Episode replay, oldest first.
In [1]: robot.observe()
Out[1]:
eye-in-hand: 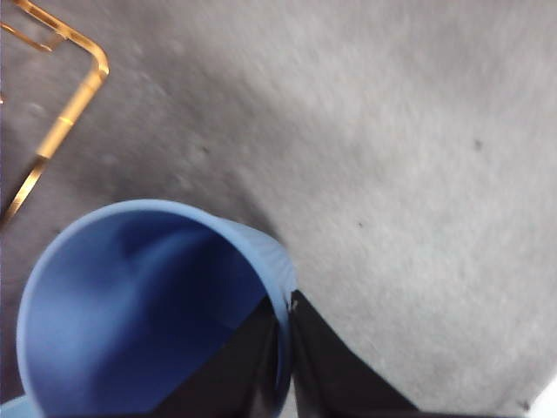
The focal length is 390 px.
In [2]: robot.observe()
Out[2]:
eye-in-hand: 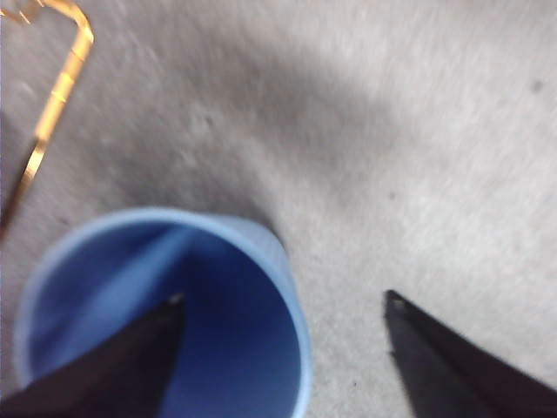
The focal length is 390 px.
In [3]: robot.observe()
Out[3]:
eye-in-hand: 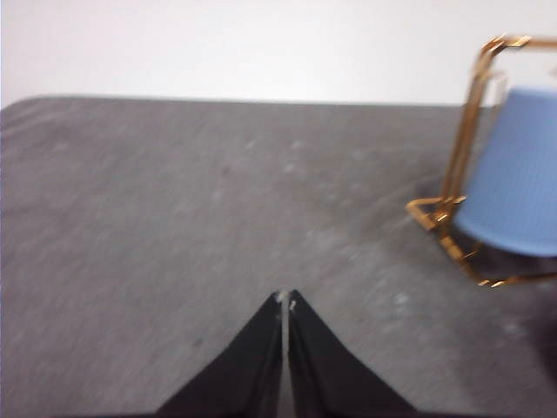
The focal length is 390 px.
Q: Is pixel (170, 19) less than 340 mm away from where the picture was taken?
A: no
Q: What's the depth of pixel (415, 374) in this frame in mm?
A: 245
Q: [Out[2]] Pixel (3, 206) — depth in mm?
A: 224
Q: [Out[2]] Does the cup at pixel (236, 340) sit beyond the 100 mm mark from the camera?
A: yes
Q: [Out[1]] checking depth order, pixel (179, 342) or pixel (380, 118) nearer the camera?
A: pixel (179, 342)
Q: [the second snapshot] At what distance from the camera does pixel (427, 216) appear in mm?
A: 204
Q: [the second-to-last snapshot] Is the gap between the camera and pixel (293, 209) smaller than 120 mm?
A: no
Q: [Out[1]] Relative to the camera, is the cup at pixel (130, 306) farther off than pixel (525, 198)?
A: no
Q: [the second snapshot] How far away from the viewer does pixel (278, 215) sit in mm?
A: 212
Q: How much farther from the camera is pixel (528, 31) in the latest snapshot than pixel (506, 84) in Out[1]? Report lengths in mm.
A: 428
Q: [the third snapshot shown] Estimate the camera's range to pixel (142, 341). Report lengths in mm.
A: 255
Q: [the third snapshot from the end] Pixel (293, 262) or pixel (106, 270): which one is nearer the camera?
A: pixel (106, 270)
